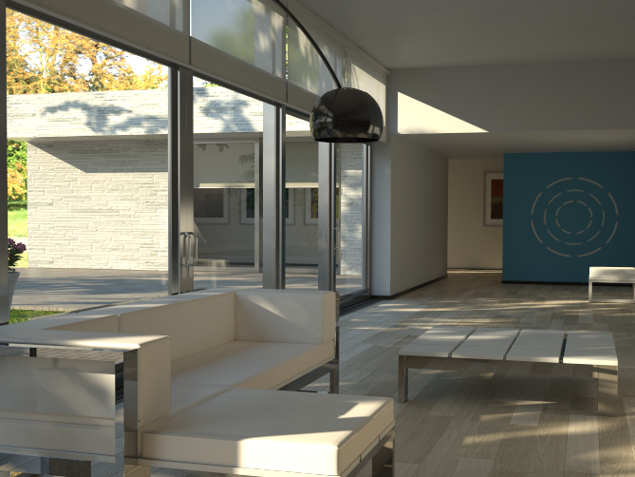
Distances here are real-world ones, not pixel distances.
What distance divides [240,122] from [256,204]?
2.40 ft

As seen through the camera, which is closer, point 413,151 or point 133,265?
point 133,265

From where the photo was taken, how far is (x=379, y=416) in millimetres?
3062

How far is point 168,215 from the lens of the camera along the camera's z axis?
5.58 m

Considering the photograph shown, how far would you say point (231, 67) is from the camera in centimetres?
635

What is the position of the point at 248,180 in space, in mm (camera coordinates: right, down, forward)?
(-559, -472, 6856)

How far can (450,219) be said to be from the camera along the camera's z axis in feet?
59.7

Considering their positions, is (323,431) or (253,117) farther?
(253,117)

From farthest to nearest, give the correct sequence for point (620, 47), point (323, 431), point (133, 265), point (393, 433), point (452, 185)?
point (452, 185) > point (620, 47) > point (133, 265) > point (393, 433) > point (323, 431)

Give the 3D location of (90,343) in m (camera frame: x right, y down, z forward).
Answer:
(-0.76, 0.35, 2.85)

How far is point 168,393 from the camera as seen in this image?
2979 millimetres

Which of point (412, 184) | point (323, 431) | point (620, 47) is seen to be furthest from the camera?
point (412, 184)

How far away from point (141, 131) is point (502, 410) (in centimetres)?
273

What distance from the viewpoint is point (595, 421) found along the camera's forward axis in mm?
4412

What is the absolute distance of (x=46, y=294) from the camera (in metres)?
4.35

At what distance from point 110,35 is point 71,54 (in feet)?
0.99

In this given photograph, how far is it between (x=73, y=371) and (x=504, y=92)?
28.8ft

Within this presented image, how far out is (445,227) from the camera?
1545cm

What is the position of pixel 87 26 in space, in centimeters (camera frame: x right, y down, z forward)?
(-122, -113, 454)

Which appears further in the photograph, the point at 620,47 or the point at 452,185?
the point at 452,185

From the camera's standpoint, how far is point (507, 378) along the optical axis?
5619mm

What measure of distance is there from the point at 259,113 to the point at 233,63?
2.46 ft

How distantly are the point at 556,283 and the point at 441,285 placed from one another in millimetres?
1945
